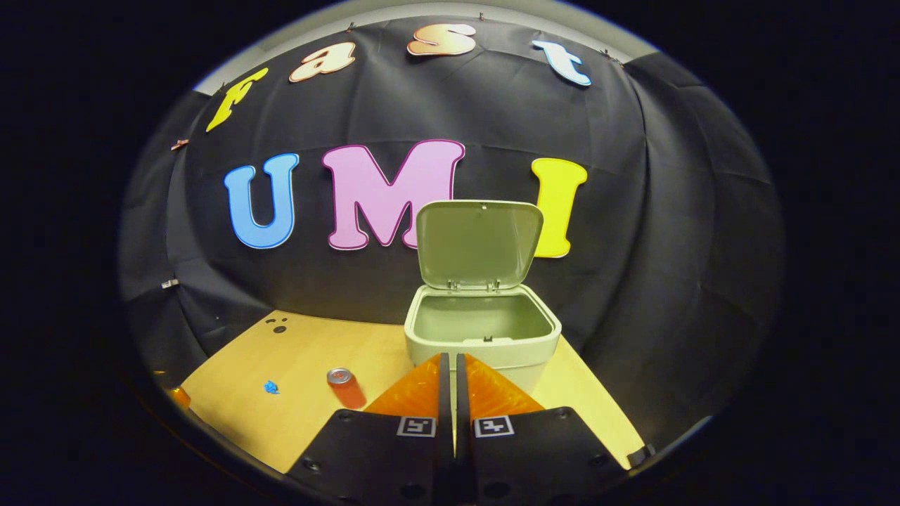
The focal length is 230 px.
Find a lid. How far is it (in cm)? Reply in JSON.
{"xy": [476, 234], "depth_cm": 33.4}
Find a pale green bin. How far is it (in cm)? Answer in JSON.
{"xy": [479, 315], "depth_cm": 41.2}
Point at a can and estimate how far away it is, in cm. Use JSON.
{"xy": [342, 380], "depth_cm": 32.9}
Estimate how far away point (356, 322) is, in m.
0.72
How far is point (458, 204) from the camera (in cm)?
30.8
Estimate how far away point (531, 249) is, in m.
0.35
